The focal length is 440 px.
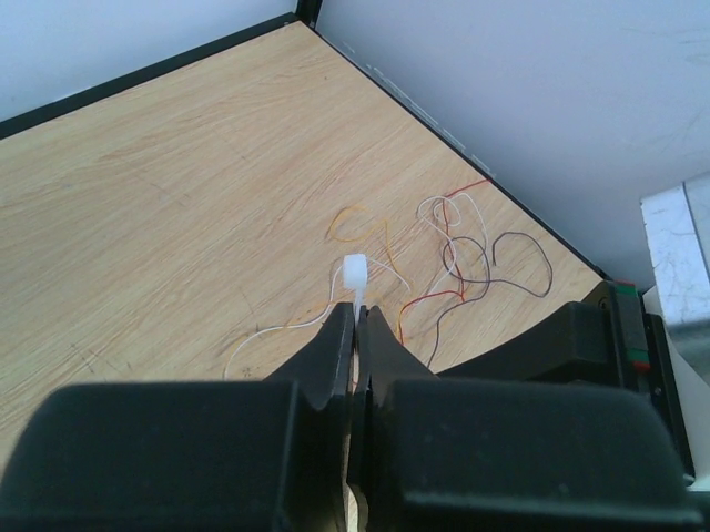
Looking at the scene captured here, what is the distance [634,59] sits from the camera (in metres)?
0.511

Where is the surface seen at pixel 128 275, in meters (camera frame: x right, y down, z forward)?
(-0.220, 0.008, 0.417)

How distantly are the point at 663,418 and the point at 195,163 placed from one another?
1.624 ft

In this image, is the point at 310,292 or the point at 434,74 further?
the point at 434,74

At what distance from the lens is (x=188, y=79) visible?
55.6 centimetres

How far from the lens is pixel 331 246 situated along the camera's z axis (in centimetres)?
50.6

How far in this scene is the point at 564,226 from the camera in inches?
27.54

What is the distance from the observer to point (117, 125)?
0.490m

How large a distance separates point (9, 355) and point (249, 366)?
0.195m

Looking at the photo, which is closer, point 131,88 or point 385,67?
point 131,88

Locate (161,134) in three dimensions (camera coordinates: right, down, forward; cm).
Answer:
(-22.6, -15.5, 50.4)

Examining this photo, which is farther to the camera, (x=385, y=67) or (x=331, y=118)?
(x=385, y=67)

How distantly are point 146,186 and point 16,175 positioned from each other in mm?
119

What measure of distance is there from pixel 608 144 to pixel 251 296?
512mm

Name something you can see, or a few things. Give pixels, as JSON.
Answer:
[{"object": "wires", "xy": [453, 259]}]

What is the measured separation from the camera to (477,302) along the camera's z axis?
0.536m

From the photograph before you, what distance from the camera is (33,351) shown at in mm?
363

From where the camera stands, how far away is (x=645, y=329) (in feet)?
0.442
